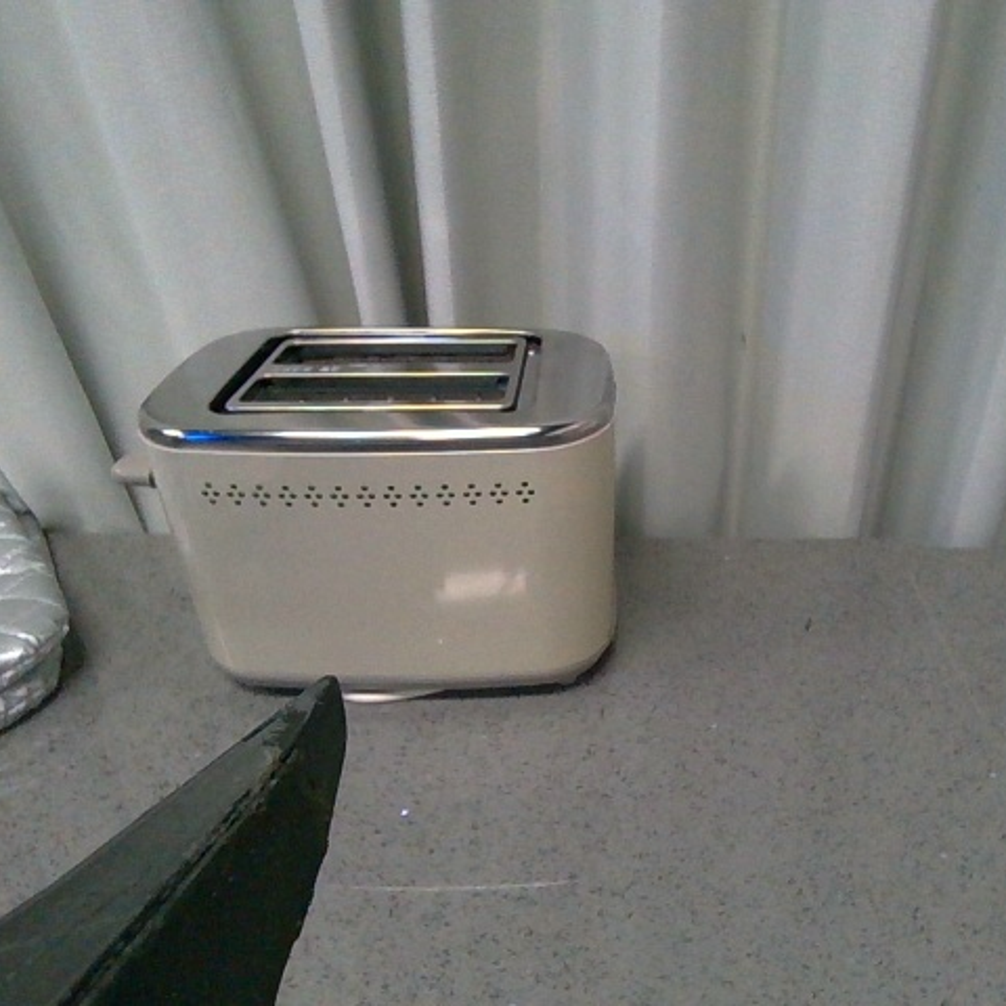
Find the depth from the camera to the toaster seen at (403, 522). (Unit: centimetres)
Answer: 42.7
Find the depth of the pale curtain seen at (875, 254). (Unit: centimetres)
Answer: 54.7
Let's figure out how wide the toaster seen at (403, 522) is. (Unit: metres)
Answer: 0.234
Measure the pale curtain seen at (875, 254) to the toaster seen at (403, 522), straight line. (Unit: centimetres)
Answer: 35.2
